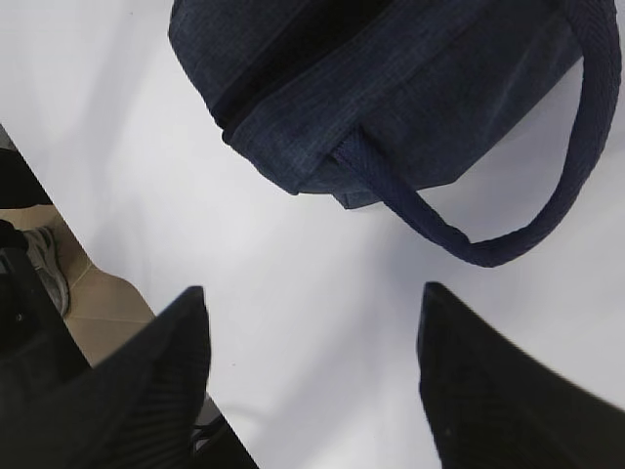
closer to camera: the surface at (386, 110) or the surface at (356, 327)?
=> The surface at (386, 110) is nearer.
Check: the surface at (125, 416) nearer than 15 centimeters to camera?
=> Yes.
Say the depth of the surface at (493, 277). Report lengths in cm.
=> Roughly 34.3 centimeters from the viewpoint.
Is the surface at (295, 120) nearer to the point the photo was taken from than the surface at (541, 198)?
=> Yes.
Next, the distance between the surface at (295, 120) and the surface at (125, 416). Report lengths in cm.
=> Approximately 16.4 centimeters.
